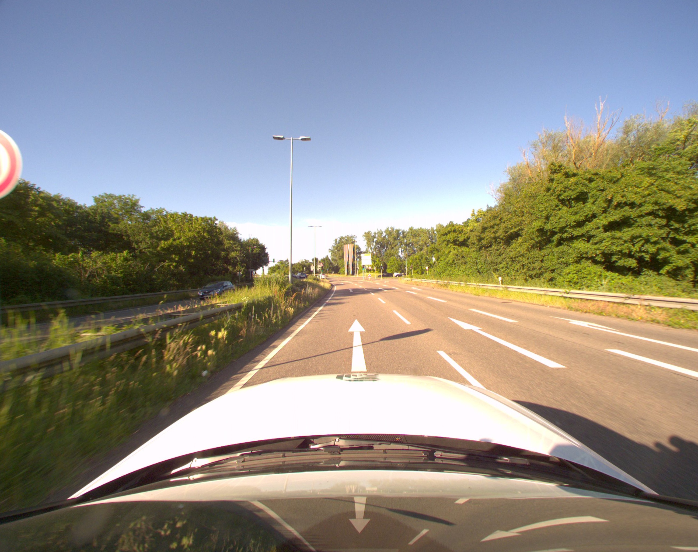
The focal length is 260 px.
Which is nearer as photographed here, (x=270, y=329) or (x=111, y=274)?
(x=270, y=329)

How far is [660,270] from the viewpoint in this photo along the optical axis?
42.6 feet

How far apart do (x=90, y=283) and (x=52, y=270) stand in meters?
7.04

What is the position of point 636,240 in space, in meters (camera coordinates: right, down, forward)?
(13.85, -1.63, 12.80)

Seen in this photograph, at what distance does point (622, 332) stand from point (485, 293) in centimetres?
1078

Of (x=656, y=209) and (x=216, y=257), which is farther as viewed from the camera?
(x=216, y=257)

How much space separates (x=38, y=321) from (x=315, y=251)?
35876 millimetres

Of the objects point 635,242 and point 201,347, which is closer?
point 201,347

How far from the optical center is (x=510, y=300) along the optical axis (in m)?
14.0

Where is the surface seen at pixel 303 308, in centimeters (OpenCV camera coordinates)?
(-223, 150, 1153)

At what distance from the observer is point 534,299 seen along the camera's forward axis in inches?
490

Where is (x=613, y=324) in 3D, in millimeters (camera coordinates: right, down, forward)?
(7346, 1405, 7401)

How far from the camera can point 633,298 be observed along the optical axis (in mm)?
8401

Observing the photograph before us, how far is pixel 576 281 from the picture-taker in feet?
45.9

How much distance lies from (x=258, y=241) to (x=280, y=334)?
77.2 m

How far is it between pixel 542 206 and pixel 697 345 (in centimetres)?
1295

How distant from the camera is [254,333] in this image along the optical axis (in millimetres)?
6400

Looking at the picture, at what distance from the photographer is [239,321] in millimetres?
6960

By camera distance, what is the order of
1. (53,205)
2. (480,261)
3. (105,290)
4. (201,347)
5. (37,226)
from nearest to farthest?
(201,347)
(105,290)
(480,261)
(37,226)
(53,205)

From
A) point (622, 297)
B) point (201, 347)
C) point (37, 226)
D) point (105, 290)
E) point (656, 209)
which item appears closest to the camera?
point (201, 347)

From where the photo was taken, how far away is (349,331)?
7.01m

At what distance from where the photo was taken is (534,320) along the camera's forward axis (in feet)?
26.8

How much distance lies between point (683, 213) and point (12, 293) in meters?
33.7
